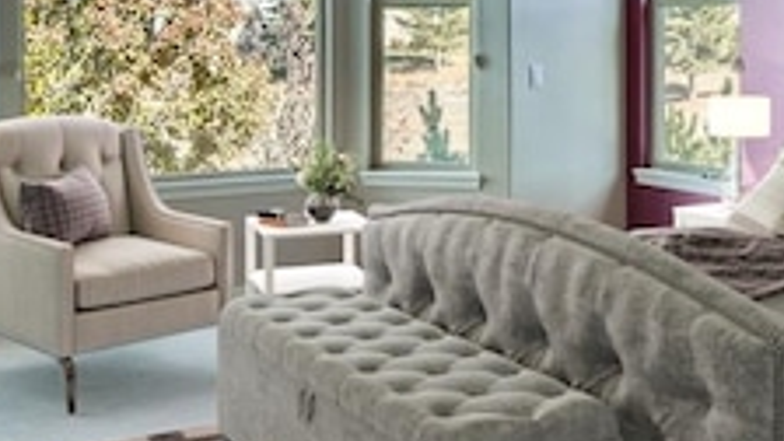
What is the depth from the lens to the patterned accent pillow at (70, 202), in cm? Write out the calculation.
Opposite edges: (16, 207), (111, 207)
True size across the view ≈ 36.9 cm
Size in the image = 111 - 16 = 95 px
Focal length ≈ 1210 px
Depth = focal length · true size / size in the image = 1210 · 36.9 / 95 = 470.0 cm
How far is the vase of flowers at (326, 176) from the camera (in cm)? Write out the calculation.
Opposite edges: (323, 139), (323, 223)
True size across the view ≈ 36.7 cm
Size in the image = 223 - 139 = 84 px
Depth = focal length · true size / size in the image = 1210 · 36.7 / 84 = 528.7 cm
